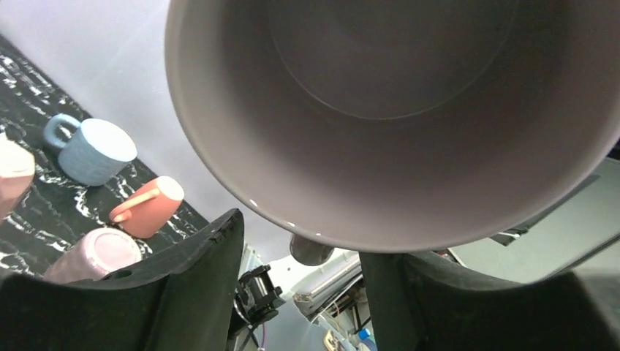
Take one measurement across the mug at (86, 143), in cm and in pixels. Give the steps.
Real size ≈ 11.2 cm
Edge pixels: (60, 166), (111, 123)
Size in the image = √((111 − 60)² + (166 − 123)²) = 67 px
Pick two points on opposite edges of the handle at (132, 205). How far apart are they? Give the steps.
Real size ≈ 8.9 cm
Edge pixels: (112, 219), (157, 189)
Size in the image = √((157 − 112)² + (219 − 189)²) = 54 px
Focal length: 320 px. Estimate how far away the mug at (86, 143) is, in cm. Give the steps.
Depth = focal length × real size / size in the image = 320 × 11.2 / 67 = 53.5 cm
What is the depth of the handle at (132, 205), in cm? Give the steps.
Depth = focal length × real size / size in the image = 320 × 8.9 / 54 = 52.7 cm
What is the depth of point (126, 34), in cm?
69.2
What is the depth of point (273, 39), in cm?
12.9
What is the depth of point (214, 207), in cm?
82.7
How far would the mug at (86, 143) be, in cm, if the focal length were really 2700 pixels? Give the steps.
Depth = focal length × real size / size in the image = 2700 × 11.2 / 67 = 451.3 cm
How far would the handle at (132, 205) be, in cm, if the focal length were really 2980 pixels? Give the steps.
Depth = focal length × real size / size in the image = 2980 × 8.9 / 54 = 491.1 cm
